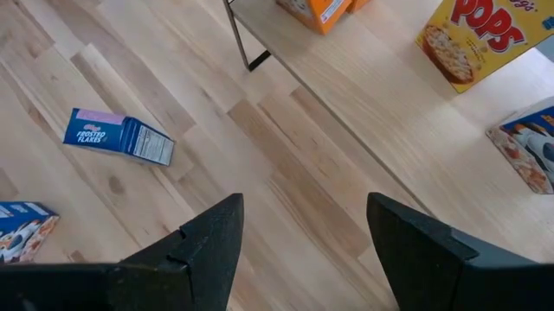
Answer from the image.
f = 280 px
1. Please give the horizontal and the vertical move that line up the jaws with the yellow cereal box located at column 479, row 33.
right 143 millimeters; up 69 millimeters
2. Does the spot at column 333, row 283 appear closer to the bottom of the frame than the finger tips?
yes
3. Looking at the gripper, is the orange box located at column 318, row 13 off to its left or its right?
right
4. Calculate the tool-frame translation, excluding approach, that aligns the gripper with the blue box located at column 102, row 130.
left 208 millimeters; down 26 millimeters
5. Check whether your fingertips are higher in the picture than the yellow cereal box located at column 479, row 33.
no
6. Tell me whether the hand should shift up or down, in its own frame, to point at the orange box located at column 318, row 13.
up
